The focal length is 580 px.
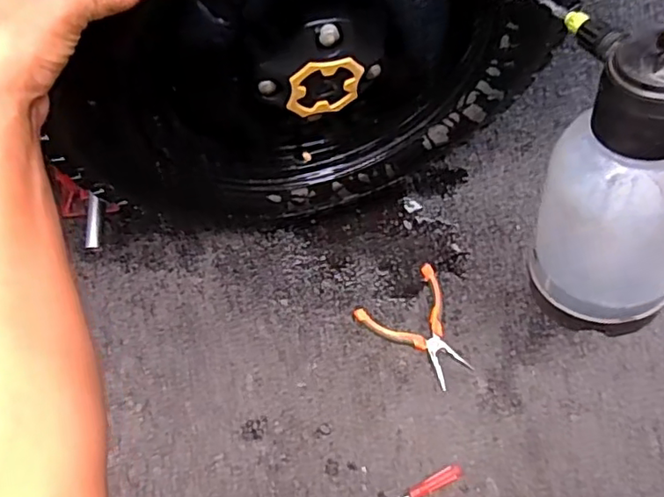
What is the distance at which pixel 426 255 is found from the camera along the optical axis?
760 millimetres

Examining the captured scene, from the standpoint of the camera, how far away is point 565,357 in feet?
2.349

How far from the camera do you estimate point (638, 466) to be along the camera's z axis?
67.3 cm

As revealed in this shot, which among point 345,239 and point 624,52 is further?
point 345,239

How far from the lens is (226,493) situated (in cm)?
63.8

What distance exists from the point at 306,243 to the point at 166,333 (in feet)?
0.685

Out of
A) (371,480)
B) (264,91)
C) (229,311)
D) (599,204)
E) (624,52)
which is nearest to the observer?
(624,52)

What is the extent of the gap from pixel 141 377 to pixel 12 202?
0.427 metres

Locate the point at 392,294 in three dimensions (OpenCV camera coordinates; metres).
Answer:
(0.077, 0.059, 0.738)

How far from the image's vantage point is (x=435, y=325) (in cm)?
71.5

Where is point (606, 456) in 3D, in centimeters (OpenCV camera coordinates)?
(32.1, 24.4, 67.5)

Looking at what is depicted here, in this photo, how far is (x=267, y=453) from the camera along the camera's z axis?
658mm

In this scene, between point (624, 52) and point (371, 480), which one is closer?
point (624, 52)

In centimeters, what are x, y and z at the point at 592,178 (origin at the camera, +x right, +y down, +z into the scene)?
(19.0, -5.1, 42.6)

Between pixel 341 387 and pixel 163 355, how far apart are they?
0.717ft

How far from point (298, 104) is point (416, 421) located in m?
0.390

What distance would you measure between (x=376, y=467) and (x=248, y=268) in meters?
0.289

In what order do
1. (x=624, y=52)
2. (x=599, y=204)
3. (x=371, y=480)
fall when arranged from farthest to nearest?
(x=371, y=480) > (x=599, y=204) > (x=624, y=52)

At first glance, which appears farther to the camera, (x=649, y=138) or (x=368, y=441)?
(x=368, y=441)

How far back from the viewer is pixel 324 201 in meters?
0.697

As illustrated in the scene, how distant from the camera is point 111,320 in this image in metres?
0.708

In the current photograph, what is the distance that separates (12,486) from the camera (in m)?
0.246

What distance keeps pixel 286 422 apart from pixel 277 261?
8.00 inches
